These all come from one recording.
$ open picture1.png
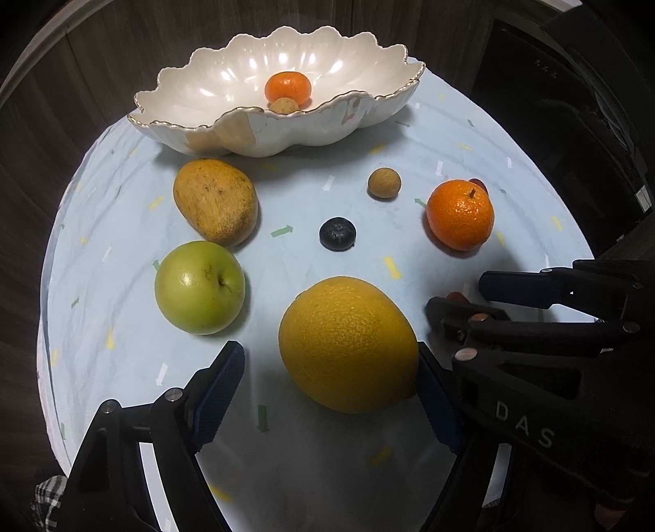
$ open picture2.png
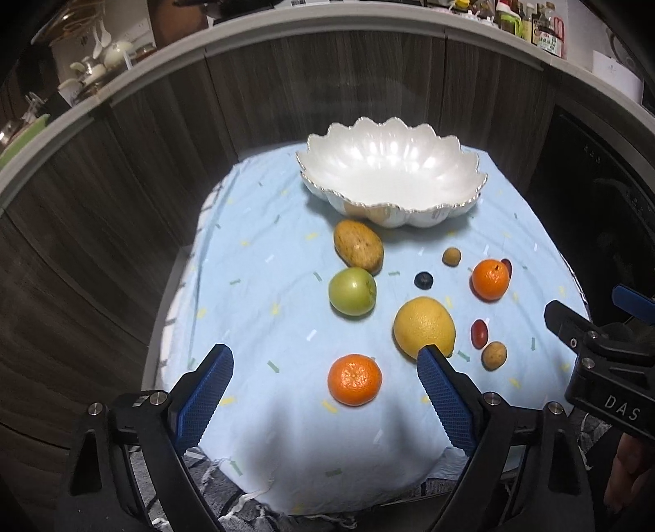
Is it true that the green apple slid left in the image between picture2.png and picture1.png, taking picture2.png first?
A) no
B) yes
B
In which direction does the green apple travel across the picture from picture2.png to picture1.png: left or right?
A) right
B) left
B
